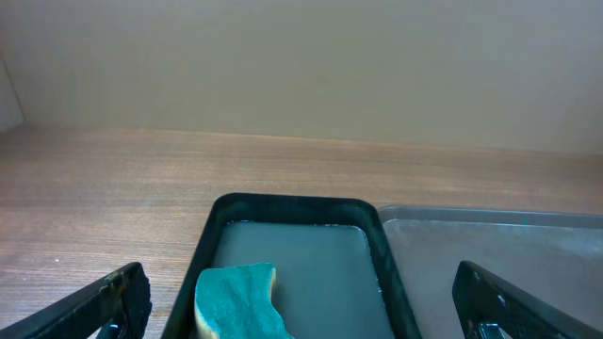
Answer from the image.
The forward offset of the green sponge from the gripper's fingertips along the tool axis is four inches.
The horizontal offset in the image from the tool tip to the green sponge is two inches to the left.
